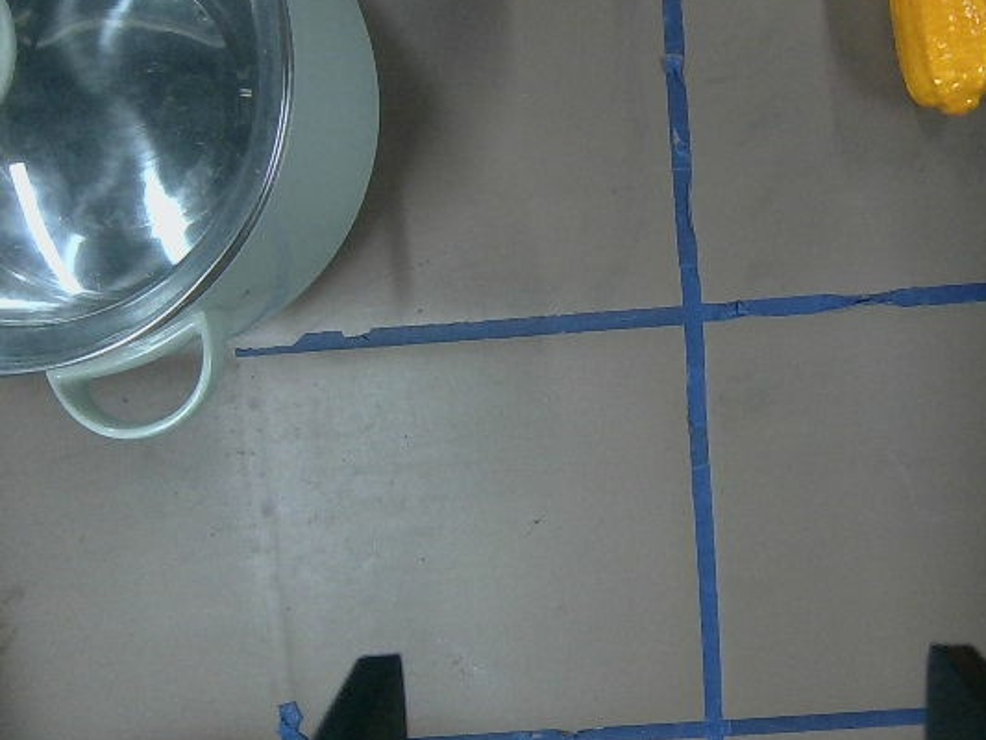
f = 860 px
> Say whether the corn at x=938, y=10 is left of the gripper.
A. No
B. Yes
A
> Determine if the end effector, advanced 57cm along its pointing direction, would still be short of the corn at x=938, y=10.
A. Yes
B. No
B
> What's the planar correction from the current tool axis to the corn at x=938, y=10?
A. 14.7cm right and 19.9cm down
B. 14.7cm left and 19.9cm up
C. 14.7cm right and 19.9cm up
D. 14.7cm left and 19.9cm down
C
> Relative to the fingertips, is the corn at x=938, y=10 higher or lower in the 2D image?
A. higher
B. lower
A
